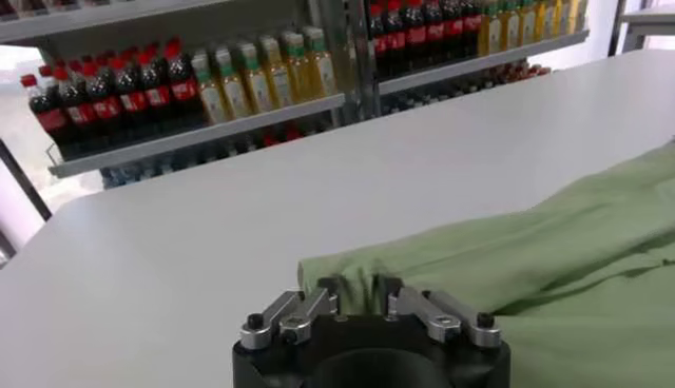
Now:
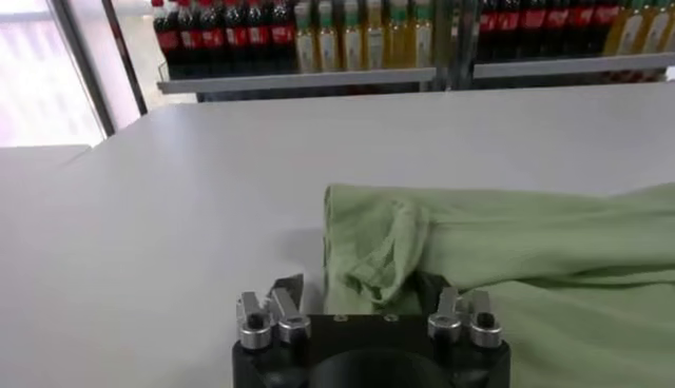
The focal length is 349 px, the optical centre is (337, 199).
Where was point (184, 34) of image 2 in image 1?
[71, 110]
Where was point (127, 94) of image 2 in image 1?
[8, 184]
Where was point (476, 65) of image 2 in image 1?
[379, 84]
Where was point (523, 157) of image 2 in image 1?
[462, 174]
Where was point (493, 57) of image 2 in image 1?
[391, 74]
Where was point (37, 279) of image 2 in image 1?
out of view
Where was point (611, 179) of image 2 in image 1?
[541, 179]
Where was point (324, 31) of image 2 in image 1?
[227, 79]
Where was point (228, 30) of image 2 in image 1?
[122, 96]
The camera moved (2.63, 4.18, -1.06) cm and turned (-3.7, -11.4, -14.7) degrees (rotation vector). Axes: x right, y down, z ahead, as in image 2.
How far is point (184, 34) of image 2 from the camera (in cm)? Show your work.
In image 1: (71, 110)
Lens distortion: small
Without the rotation = (71, 110) rotated by (3.7, 11.4, 14.7) degrees = (192, 46)
Shift in y = 46 - 34 = 12 px
Pixels from centre = 46 - 199 = -153 px
Depth = (focal length * move down - pixels from centre * move ahead) / shift = (349 * 4.18 - (-153) * (-1.06)) / 12 = (1458.82 - 162.18) / 12 = 1296.64 / 12 = 108.1 cm
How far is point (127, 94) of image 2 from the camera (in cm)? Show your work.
In image 1: (8, 184)
Lens distortion: small
Without the rotation = (8, 184) rotated by (3.7, 11.4, 14.7) degrees = (131, 101)
Shift in y = 101 - 94 = 7 px, too small to triangulate
Estimated depth: about 179.9 cm
